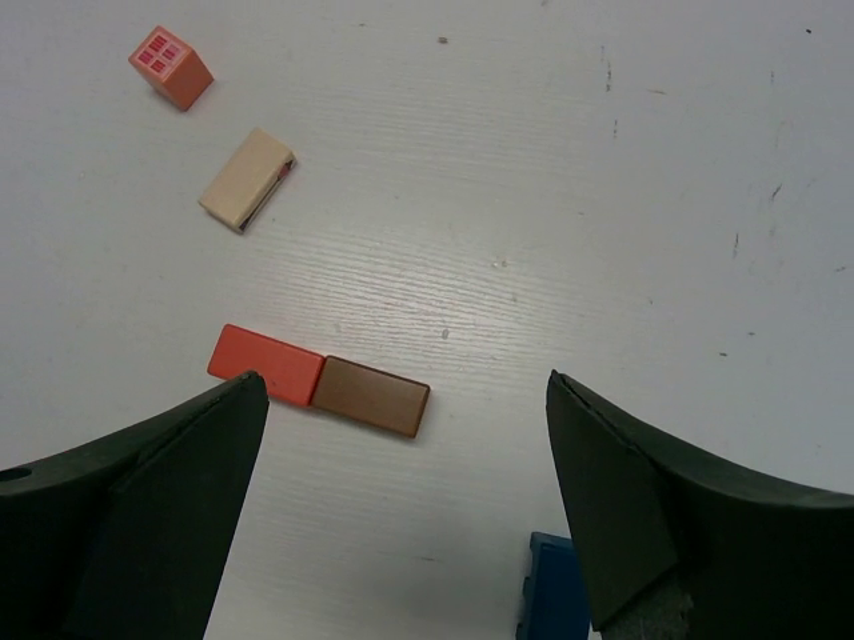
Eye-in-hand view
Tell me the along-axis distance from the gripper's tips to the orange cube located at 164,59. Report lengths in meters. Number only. 0.242
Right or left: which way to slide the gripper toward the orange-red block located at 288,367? left
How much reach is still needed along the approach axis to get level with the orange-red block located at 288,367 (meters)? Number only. 0.080
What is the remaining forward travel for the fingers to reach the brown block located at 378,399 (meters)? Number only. 0.065
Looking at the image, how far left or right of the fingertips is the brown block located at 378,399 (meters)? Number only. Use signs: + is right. -0.020
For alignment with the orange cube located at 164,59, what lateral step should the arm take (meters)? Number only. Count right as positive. -0.154
